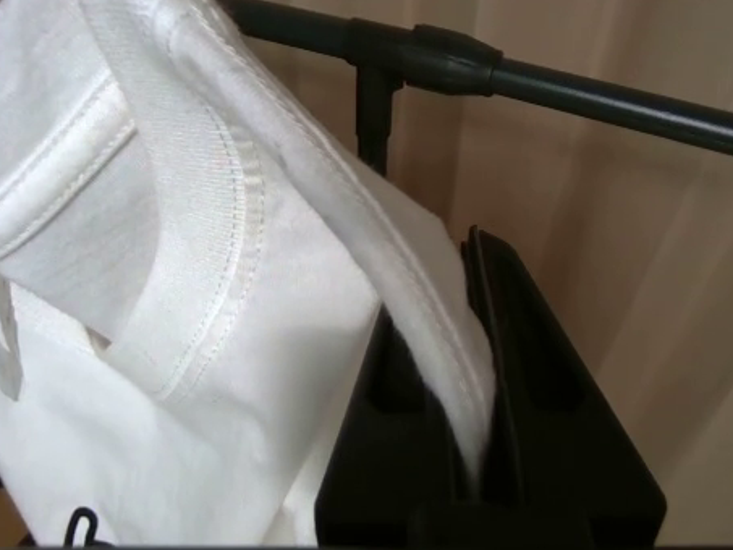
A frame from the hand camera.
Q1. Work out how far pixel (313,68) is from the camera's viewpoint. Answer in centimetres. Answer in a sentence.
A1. From the lens, pixel (313,68) is about 58.6 centimetres away.

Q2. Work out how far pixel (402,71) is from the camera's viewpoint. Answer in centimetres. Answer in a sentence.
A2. From the lens, pixel (402,71) is about 31.0 centimetres away.

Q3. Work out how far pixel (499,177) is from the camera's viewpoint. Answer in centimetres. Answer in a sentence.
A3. From the lens, pixel (499,177) is about 60.8 centimetres away.

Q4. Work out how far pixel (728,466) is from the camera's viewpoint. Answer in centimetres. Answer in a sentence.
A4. From the lens, pixel (728,466) is about 70.1 centimetres away.

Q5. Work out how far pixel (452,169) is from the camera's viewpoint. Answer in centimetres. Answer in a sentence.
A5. From the lens, pixel (452,169) is about 62.5 centimetres away.

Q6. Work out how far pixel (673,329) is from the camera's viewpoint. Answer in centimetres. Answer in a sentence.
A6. From the lens, pixel (673,329) is about 62.9 centimetres away.

